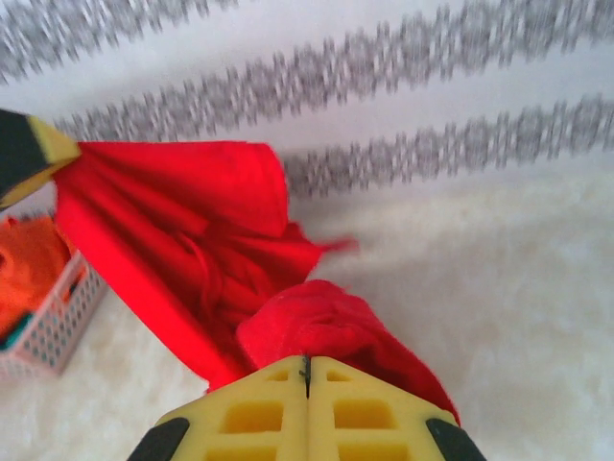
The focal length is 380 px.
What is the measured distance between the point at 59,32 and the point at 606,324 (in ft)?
2.143

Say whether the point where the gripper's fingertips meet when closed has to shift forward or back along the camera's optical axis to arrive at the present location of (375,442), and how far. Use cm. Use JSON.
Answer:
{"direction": "back", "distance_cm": 3.5}

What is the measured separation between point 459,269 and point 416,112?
0.629 ft

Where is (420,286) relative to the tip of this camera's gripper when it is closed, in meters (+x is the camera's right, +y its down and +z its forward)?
(0.131, 0.025, 0.343)

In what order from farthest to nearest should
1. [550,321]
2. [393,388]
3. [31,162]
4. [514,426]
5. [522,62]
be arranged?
[522,62]
[550,321]
[514,426]
[31,162]
[393,388]

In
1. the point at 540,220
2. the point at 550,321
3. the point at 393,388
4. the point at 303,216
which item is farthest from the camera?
the point at 303,216

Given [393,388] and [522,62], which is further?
[522,62]

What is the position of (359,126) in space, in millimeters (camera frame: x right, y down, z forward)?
(65, -136, 472)

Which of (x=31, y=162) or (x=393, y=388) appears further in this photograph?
(x=31, y=162)

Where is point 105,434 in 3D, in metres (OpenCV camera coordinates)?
(-0.230, 0.227, 0.425)

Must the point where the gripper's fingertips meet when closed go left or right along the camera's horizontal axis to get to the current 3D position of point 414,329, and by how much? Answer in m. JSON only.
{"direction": "right", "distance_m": 0.114}

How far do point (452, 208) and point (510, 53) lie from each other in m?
0.194

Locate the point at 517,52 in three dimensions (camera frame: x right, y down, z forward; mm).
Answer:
(220, -190, 390)

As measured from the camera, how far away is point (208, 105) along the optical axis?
476 mm

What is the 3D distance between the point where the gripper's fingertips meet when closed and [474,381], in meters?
0.312

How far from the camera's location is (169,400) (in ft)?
1.411

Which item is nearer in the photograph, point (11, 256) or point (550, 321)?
point (550, 321)

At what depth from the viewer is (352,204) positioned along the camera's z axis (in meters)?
0.560

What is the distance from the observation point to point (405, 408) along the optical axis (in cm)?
6.7

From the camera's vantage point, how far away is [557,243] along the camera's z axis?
419 mm

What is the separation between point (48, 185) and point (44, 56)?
0.230m

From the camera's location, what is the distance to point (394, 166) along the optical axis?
507 mm

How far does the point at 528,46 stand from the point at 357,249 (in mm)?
294

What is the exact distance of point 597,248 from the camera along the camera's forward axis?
15.79 inches

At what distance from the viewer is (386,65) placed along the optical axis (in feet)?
1.366

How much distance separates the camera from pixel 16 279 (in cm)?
54.1
